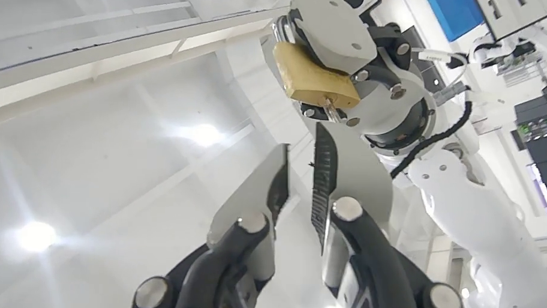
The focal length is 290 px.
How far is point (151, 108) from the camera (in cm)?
333.7
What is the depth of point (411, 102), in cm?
21.5
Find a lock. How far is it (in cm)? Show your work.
Location: (312, 77)
Endpoints: (299, 102), (320, 67)
Apparent span = sqrt((320 - 299)^2 + (102 - 67)^2) = 41 px
Physical span: about 2.2 cm
Distance = focal length * physical span / apparent span = 290 * 2.2 / 41 = 15.6 cm
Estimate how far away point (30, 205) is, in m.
2.364
